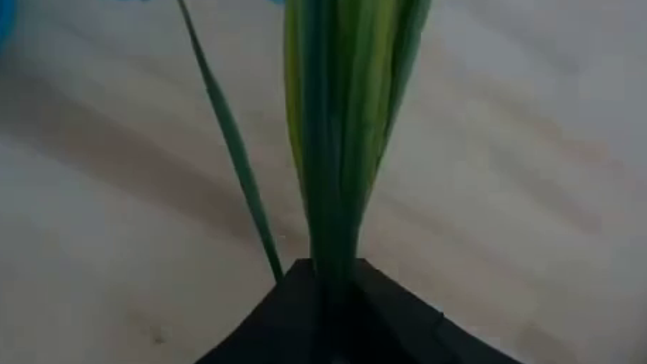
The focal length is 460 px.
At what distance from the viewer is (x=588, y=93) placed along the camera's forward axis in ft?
0.634

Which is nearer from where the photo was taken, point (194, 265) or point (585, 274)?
point (194, 265)

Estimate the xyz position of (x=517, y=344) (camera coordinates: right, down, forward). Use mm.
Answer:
(72, 61, 174)

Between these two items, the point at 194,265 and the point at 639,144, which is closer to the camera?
the point at 194,265

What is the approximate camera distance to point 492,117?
7.27 inches

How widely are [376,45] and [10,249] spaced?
0.141 metres

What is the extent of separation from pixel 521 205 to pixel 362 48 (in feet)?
0.397

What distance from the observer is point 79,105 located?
159mm

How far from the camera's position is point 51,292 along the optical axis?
149 millimetres

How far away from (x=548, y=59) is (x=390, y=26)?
130 mm

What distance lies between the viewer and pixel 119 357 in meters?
0.150

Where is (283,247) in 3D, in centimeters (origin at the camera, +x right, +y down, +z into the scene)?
(-1.5, 2.4, 16.4)

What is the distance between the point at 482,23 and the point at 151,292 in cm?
16.4

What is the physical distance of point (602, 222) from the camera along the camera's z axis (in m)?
0.187

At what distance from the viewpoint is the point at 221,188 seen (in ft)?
0.536

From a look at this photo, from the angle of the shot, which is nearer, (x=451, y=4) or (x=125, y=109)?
(x=125, y=109)

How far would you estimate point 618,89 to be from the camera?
0.196 metres

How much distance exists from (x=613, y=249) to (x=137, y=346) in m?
0.183

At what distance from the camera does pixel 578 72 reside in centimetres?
19.4

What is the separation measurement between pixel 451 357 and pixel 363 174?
0.137 ft

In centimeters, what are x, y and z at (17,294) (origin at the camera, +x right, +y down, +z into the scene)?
(-10.5, 3.8, 14.7)
